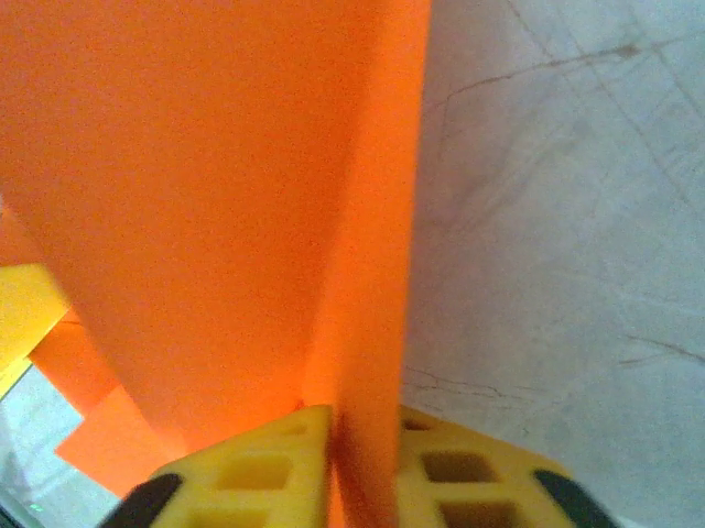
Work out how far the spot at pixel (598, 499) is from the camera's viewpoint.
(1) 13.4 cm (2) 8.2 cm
(2)

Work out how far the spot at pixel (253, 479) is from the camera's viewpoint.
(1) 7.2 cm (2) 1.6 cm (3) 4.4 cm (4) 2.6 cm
(1)

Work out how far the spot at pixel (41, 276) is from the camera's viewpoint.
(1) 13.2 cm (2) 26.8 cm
(1)

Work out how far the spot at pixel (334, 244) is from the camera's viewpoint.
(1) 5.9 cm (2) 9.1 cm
(2)

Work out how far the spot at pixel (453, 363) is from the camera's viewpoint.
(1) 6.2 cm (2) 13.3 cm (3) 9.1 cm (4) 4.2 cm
(3)

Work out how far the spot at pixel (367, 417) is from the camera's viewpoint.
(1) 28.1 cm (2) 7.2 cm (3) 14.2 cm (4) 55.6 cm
(2)

